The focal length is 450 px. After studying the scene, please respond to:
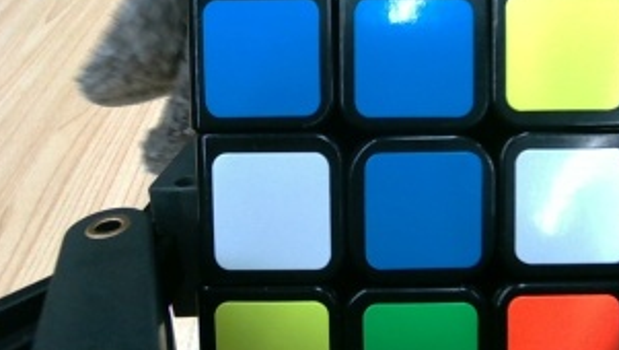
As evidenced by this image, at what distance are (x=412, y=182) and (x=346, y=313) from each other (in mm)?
23

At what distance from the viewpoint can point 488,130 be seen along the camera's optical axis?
6.7 centimetres

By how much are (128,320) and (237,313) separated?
19 millimetres

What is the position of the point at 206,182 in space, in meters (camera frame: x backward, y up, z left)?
(-0.072, -0.001, 0.016)

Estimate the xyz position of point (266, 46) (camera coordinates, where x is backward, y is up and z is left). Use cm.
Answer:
(-6.8, 2.0, 0.6)

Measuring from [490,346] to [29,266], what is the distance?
7.93 inches

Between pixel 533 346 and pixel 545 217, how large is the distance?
20mm

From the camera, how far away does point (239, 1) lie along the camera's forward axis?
0.07 m

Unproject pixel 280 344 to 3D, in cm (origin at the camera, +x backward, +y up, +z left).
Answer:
(-7.2, -2.6, 0.4)

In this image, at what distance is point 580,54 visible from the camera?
0.204ft

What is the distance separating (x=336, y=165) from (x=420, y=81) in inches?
0.72

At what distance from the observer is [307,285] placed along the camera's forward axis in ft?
0.23

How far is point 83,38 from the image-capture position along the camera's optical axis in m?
0.27

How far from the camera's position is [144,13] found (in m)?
0.10

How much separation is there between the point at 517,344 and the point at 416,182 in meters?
0.03

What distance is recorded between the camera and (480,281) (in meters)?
0.07

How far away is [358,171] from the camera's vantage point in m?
0.07

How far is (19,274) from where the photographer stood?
0.671 ft
